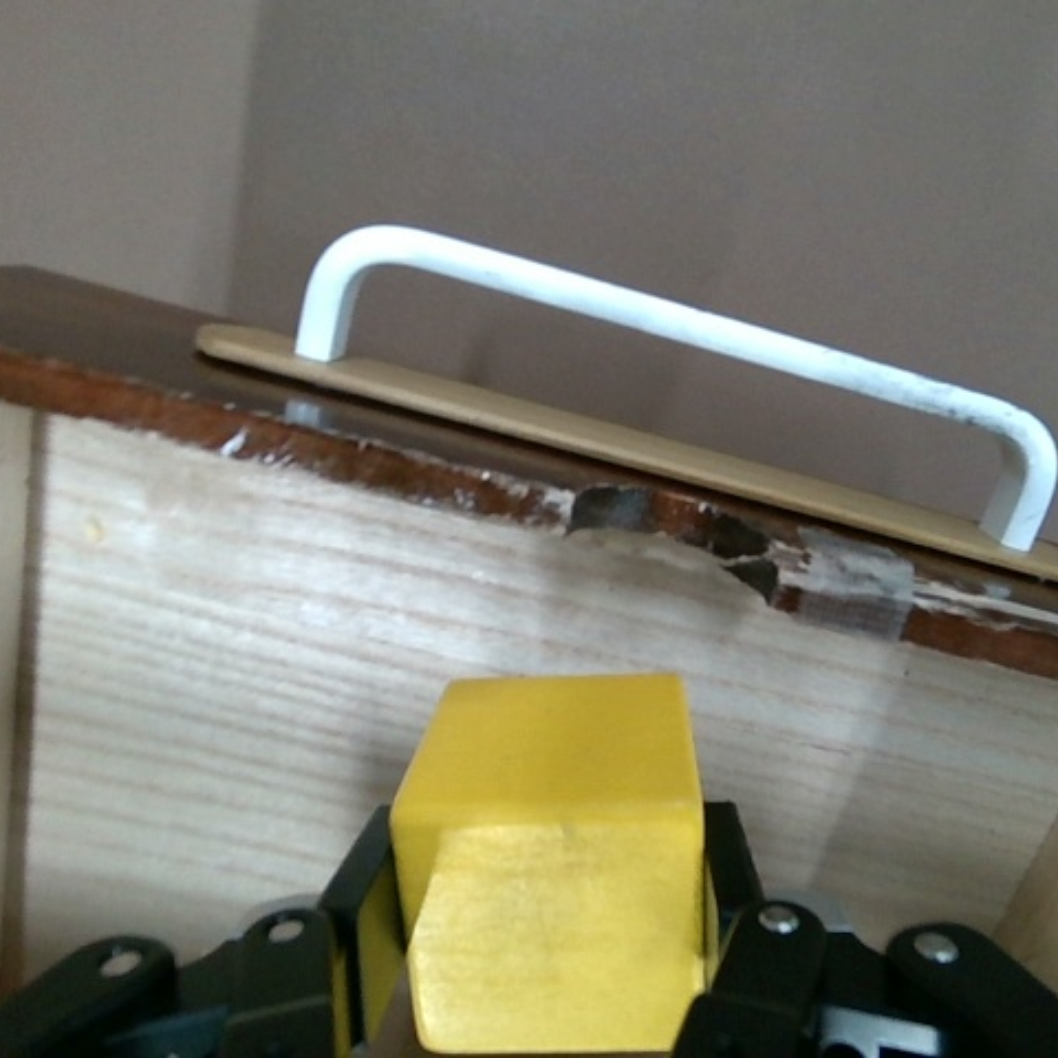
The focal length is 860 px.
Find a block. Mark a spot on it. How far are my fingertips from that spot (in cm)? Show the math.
Where the fingertips would meet: pixel (555, 843), depth ≈ 16.4 cm
Block: pixel (552, 849), depth ≈ 13.2 cm
Ahead = object depth - fingertip depth = 13.2 - 16.4 = -3.2 cm
Right of the fingertips ≈ 0.2 cm
Down from the fingertips ≈ -1.0 cm
Total distance = √(ahead² + right² + down²) = √((-3.2)² + 0.2² + (-1.0)²) = 3.4 cm
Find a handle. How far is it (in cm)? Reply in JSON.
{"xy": [673, 331], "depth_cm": 17.3}
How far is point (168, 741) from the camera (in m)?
0.24
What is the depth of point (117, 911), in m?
0.26
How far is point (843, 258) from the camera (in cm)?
31.1
